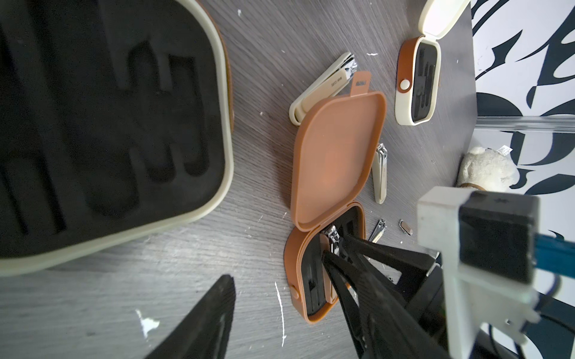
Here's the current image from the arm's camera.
<question>lateral delta fingertips to the brown lid at (336, 156)
1. 37 mm to the left
2. 37 mm to the right</question>
<answer>2</answer>
<question>Give me the side offset to the open cream case at (108, 124), measured from the fingertips.
1. 81 mm to the right
2. 81 mm to the left</question>
<answer>2</answer>
<question>Tell me the up/down offset of the open cream case at (108, 124) relative to the end effector's line of sight in the wrist image.
1. 66 mm up
2. 66 mm down</question>
<answer>1</answer>
<question>What is the depth value of the brown lid at (336, 156)?
1. 22 mm
2. 43 mm
3. 166 mm
4. 85 mm</question>
<answer>3</answer>
<question>How far does the open cream case at (108, 124) lie from the point of view of this shot?
1. 48 mm
2. 88 mm</question>
<answer>2</answer>
